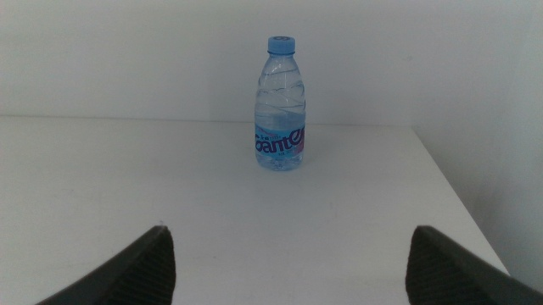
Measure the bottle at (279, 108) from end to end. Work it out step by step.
True size ≈ 16.9 cm
Opposite edges: (279, 36), (279, 169)
Size in pixels = 169 - 36 = 133 px
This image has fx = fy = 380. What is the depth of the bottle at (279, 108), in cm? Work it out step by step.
Depth = focal length · true size / size in pixels = 380 · 16.9 / 133 = 48.3 cm
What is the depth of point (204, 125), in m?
0.642
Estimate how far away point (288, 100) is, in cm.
47.4
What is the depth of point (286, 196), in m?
0.459
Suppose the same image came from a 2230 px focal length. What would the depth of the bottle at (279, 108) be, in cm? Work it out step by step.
Depth = focal length · true size / size in pixels = 2230 · 16.9 / 133 = 283.4 cm
